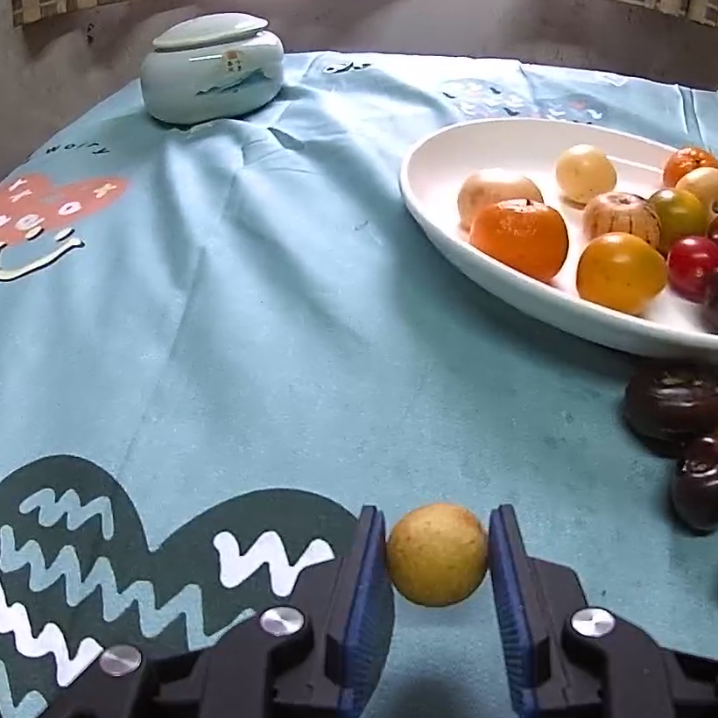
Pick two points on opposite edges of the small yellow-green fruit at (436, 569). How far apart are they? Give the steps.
True span: about 2.4 cm
Edge pixels: (436, 503), (436, 606)
Apparent span = 606 - 503 = 103 px
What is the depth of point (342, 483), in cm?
17.4
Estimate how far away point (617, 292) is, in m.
0.214
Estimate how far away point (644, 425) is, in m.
0.183
